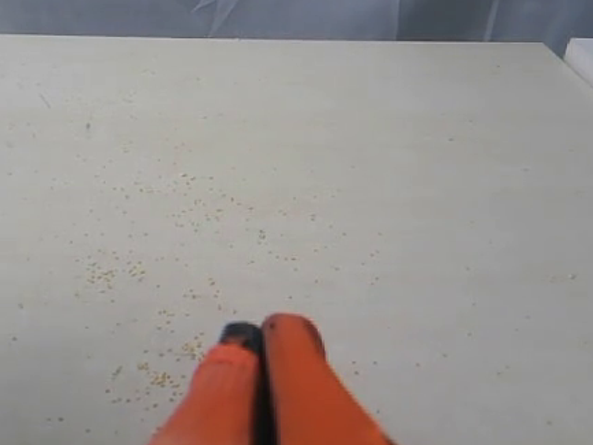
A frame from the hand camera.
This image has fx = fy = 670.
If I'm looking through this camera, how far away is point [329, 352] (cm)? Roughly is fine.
About 31cm.
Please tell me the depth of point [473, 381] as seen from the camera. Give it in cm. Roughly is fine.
Around 34cm.
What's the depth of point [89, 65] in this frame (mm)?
It's roughly 558mm from the lens.
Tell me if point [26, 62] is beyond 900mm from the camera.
no
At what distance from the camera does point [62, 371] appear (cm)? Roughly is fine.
About 31cm from the camera.
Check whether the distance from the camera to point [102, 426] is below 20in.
yes
